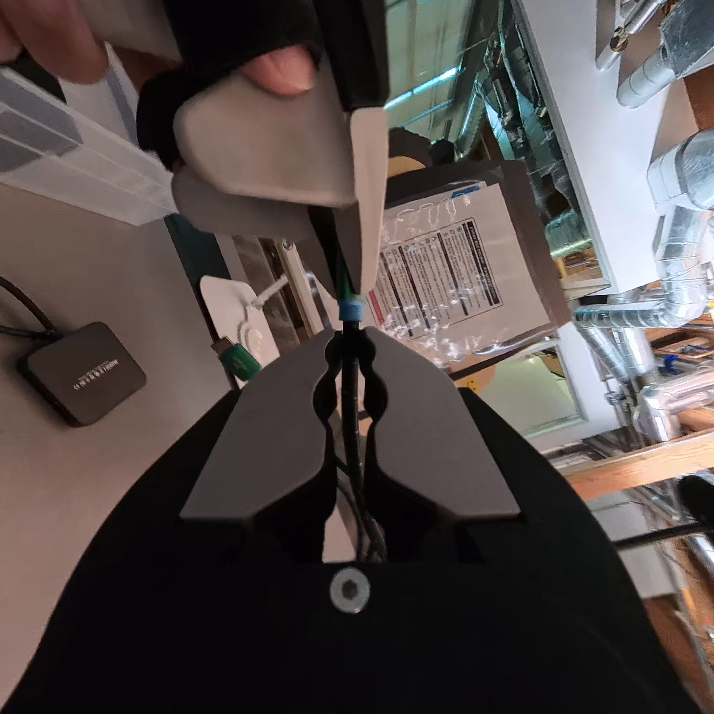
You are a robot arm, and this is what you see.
* **larger camera distance the spot at (448, 30) or the printed sheet at (445, 281):** spot at (448, 30)
* **more remote of the spot at (695, 233) and the spot at (82, 278):** spot at (695, 233)
* **depth to the spot at (674, 512) (m):** 3.01
* **deeper object, the spot at (66, 534) vs the spot at (664, 597):** spot at (664, 597)
* **the spot at (5, 462) observed depth (m):** 0.20
* **Euclidean distance the spot at (448, 30) to the printed sheet at (445, 281) (m):** 5.20
